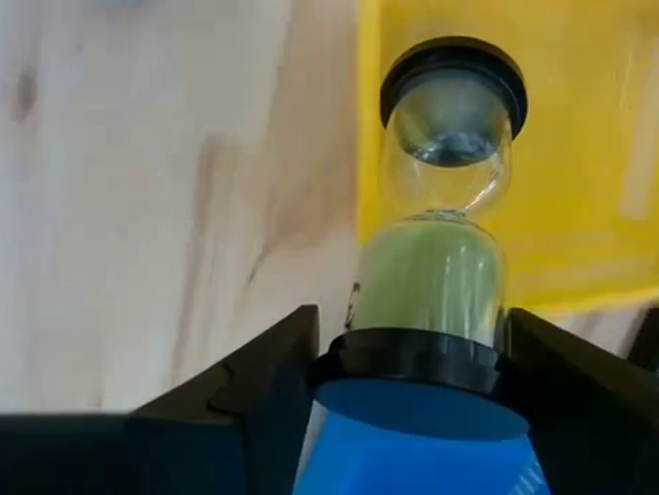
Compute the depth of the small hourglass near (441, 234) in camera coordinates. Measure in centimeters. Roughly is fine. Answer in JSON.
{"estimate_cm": 9}
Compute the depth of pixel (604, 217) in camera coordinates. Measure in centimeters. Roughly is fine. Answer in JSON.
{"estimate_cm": 21}
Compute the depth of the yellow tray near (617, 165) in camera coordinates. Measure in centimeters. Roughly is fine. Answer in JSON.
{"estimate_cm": 20}
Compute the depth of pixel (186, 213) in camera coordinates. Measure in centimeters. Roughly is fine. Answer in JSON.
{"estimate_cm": 17}
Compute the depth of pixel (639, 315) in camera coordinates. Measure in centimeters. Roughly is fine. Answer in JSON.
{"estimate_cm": 24}
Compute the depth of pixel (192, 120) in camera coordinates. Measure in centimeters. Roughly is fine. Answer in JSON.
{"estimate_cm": 16}
